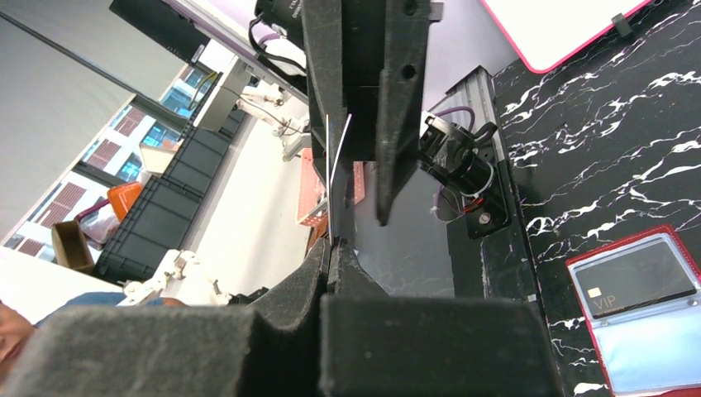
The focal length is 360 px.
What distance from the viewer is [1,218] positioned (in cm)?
199.0

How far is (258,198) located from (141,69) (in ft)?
4.668

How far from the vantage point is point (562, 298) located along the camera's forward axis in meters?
0.403

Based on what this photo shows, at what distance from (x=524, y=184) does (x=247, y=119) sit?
269.3 centimetres

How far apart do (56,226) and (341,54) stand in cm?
236.5

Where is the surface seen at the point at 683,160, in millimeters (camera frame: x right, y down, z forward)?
(349, -43, 372)

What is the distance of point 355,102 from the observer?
8.35 inches

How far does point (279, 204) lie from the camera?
273.4 cm

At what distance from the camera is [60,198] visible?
7.410ft

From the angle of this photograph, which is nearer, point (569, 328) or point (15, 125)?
point (569, 328)

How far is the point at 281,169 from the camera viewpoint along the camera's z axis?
113.09 inches

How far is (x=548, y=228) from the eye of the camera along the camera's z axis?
0.459 m

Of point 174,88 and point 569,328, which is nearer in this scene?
point 569,328

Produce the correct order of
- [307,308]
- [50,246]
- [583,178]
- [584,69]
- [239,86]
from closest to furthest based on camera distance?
[307,308]
[583,178]
[584,69]
[239,86]
[50,246]

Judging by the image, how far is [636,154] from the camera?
1.358ft

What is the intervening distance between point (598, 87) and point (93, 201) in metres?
2.783

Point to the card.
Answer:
[328,165]

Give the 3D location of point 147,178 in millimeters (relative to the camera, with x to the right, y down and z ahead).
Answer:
(-1296, -153, 2267)
